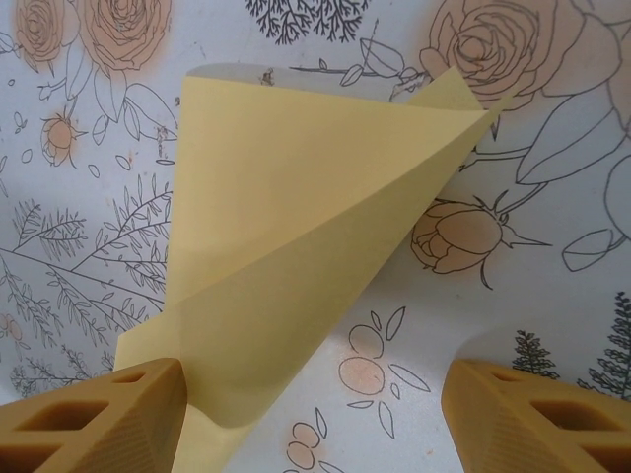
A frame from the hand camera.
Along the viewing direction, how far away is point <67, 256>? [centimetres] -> approximately 15.1 cm
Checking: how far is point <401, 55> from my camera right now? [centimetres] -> approximately 8.4 cm
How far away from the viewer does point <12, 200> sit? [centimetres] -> approximately 16.1 cm
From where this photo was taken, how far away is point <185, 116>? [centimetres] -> approximately 11.2 cm
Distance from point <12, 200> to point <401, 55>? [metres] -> approximately 0.167 m
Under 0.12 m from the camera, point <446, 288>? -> yes
